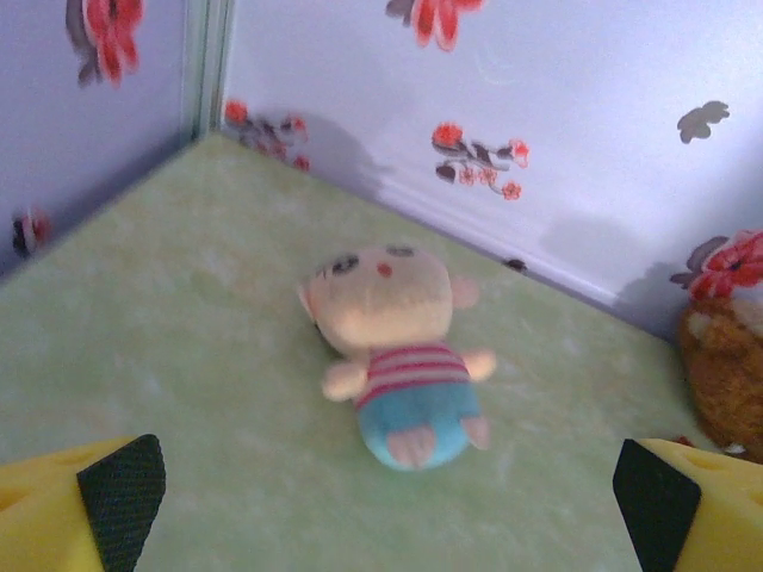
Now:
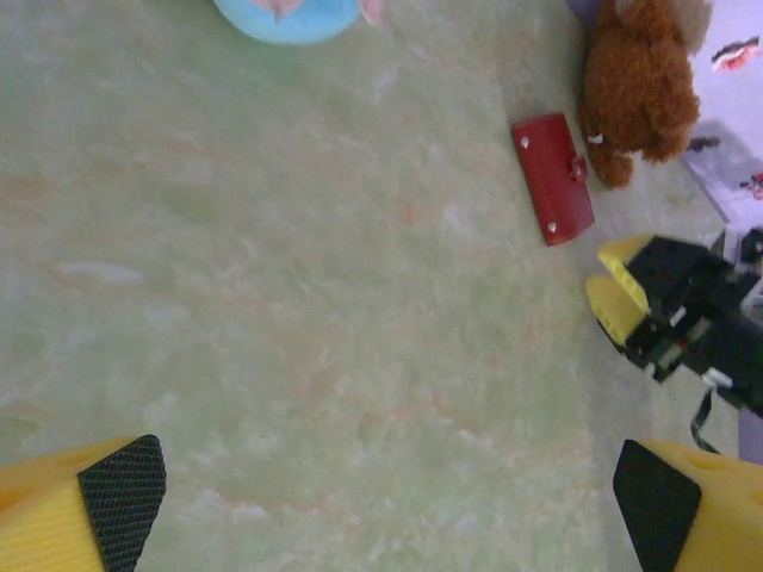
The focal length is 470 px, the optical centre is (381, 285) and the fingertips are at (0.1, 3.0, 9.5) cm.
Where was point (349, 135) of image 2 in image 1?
[486, 521]
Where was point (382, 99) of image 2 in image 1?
[506, 478]
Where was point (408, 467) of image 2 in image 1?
out of view
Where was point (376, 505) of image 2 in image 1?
out of view
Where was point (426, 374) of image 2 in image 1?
out of view
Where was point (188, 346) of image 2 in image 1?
out of view
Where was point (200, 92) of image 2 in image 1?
[369, 520]
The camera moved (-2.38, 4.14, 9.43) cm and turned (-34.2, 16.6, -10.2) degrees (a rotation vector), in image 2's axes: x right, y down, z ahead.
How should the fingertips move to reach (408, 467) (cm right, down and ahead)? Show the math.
Same point in image 1: out of view, so can't triangulate
Estimated depth ≈ 27.8 cm
Right of the camera = (x - centre x) · depth / focal length = (408 - 381) · 27.8 / 470 = 1.6 cm
Down from the camera = (y - centre y) · depth / focal length = (467 - 285) · 27.8 / 470 = 10.8 cm
From the fingertips = (right, down, depth) - fingertips = (1.6, 10.8, 27.8) - (0.1, 3.0, 9.5) = (1.5, 7.8, 18.3) cm
Would closing now pinch that exact spot? no
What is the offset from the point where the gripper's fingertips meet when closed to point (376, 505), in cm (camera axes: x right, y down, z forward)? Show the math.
Same point in image 1: out of view, so can't triangulate
Estimated depth ≈ 26.0 cm
Right of the camera = (x - centre x) · depth / focal length = (376 - 381) · 26.0 / 470 = -0.3 cm
Down from the camera = (y - centre y) · depth / focal length = (505 - 285) · 26.0 / 470 = 12.2 cm
From the fingertips = (right, down, depth) - fingertips = (-0.3, 12.2, 26.0) - (0.1, 3.0, 9.5) = (-0.4, 9.2, 16.5) cm
Would closing now pinch that exact spot? no
